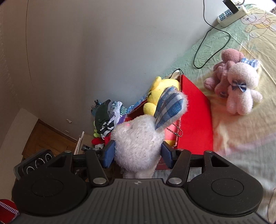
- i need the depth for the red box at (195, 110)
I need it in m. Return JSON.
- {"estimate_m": 0.262}
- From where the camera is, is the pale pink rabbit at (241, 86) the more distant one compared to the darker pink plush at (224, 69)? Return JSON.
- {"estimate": false}
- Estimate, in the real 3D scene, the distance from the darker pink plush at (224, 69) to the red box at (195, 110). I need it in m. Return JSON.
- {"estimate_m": 0.154}
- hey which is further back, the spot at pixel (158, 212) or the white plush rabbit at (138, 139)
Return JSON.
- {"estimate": "white plush rabbit at (138, 139)"}
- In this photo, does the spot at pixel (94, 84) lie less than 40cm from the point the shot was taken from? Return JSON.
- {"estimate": false}
